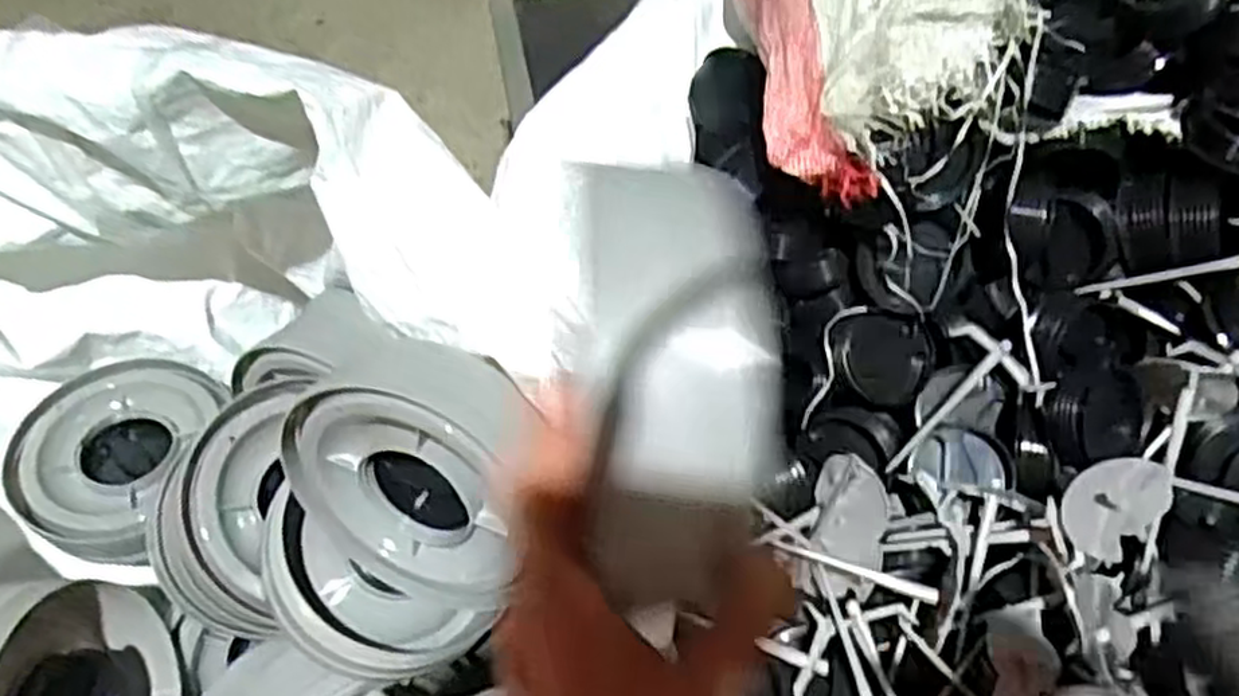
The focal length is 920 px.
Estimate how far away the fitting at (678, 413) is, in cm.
26.1
